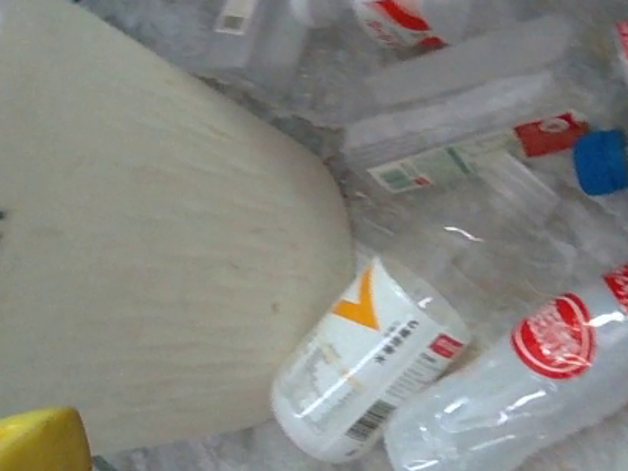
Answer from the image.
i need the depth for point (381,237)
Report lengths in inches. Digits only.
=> 15.1
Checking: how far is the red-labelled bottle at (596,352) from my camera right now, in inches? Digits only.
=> 9.6
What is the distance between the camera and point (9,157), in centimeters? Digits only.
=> 20.7
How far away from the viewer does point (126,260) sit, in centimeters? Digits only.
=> 25.2
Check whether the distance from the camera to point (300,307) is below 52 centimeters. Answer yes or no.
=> Yes
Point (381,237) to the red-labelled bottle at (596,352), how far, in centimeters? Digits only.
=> 16.5
